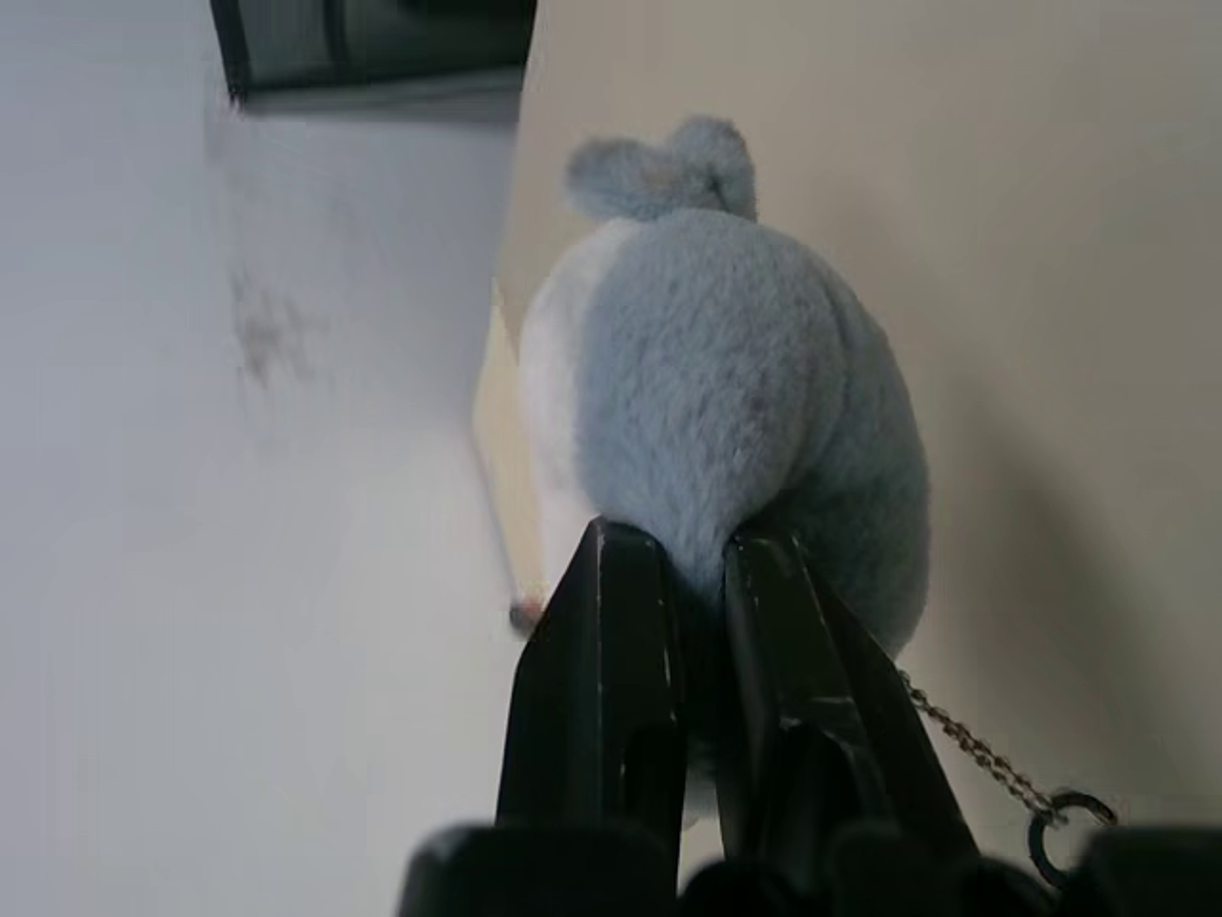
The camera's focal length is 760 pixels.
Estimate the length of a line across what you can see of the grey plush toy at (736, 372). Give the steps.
Real size ≈ 5.2 cm
Edges: (523, 332), (909, 406)
Apparent size = √((909 − 523)² + (406 − 332)²) = 393 px
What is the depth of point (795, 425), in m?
0.084
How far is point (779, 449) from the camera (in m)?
0.082
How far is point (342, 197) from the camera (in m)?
0.832
